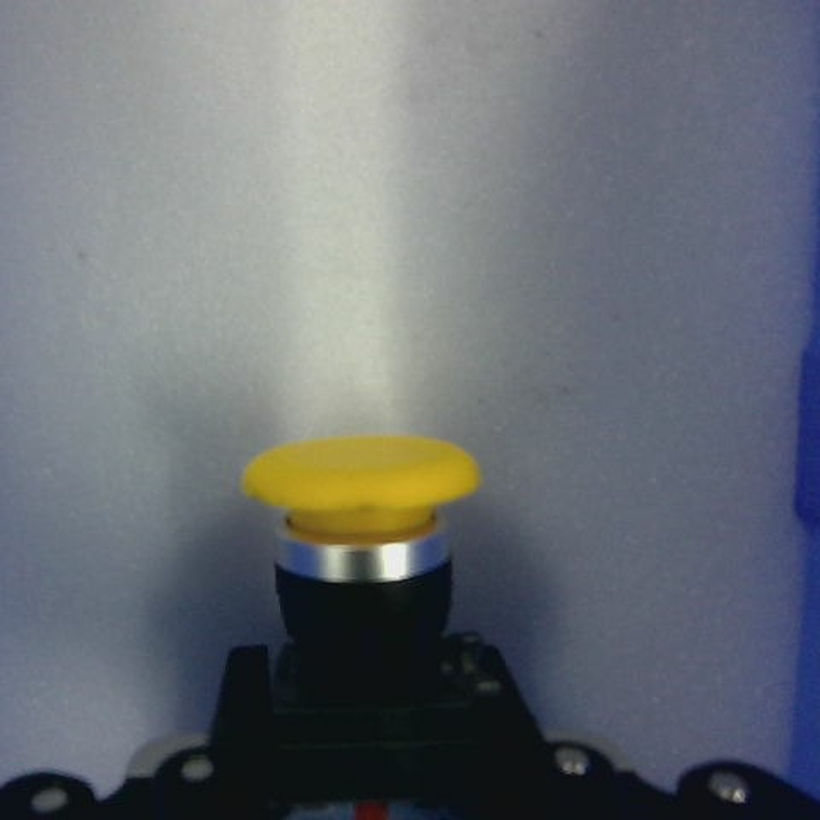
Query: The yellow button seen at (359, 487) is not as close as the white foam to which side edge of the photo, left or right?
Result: left
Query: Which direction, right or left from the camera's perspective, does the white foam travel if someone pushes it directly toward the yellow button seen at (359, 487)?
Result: right
